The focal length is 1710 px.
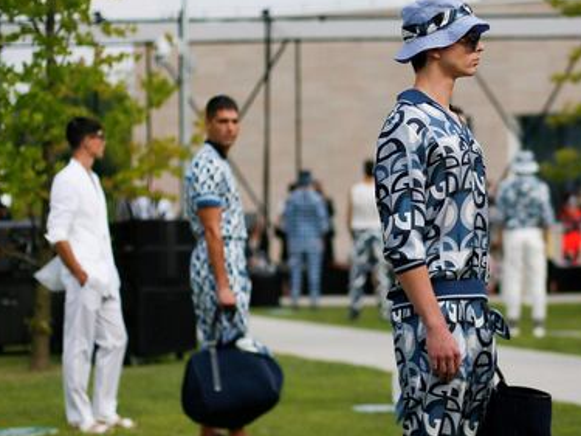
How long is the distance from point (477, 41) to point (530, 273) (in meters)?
14.1

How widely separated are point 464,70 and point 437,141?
0.30 meters

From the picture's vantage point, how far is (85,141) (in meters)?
11.5

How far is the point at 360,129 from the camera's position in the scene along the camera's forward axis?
4403 cm

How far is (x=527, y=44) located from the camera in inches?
1680

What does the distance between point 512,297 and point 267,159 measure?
428 inches

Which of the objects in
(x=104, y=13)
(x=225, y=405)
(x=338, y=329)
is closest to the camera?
(x=225, y=405)

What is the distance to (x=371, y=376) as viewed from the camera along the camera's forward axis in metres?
15.1

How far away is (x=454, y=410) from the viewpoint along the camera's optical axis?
543 centimetres

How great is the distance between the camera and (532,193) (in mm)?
19432

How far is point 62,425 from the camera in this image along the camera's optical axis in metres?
11.8

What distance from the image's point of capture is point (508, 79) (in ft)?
141

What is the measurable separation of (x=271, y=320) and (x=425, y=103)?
1813 centimetres

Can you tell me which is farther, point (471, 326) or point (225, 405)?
point (225, 405)

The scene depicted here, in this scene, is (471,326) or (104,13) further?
(104,13)

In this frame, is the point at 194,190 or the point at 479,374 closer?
the point at 479,374

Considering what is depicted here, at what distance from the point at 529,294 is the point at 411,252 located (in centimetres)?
1447

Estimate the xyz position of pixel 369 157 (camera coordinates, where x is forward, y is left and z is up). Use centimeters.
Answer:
(4324, -200, 153)

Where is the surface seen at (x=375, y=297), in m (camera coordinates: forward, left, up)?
(30.12, -1.50, -1.39)

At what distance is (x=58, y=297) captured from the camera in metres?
17.7

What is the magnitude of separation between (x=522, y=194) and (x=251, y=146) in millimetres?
24277

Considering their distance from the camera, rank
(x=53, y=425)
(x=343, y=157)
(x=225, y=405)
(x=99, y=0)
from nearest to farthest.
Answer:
(x=225, y=405), (x=53, y=425), (x=99, y=0), (x=343, y=157)

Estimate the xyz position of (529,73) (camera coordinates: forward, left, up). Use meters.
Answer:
(43.02, -6.02, 3.64)
